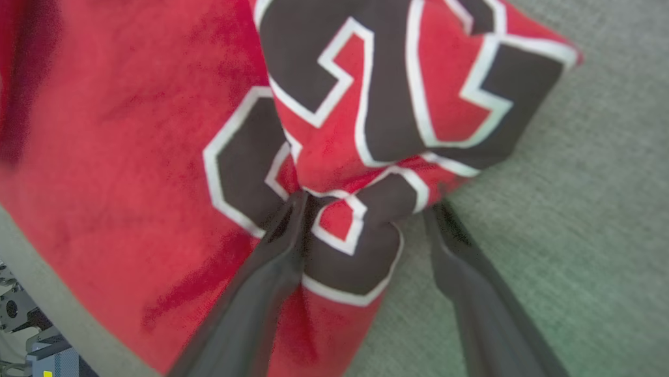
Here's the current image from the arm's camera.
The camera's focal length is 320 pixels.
- What depth does the camera see the surface at column 643, row 132 at? (in millimetres) Format: JSON
- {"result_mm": 72}
- Estimate the camera's range to the surface at column 398, row 111. (in millimetres) Format: JSON
- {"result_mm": 75}
- Is the surface at column 308, row 73 more remote from the camera than the surface at column 22, row 264? Format: JSON
- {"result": false}
- From the viewpoint of this shot, is the surface at column 416, row 160 under 160 mm away? Format: JSON
- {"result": true}
- Can you tell if the surface at column 597, row 291 is more than 190 mm away from the camera? Format: JSON
- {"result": false}
- How much is the distance from the surface at column 552, row 233 to the surface at column 22, row 264? (in millimetres) Format: JSON
- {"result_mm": 240}
- What's the distance to the surface at column 552, row 233 from the camera position? (in millimetres) Format: JSON
- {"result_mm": 80}
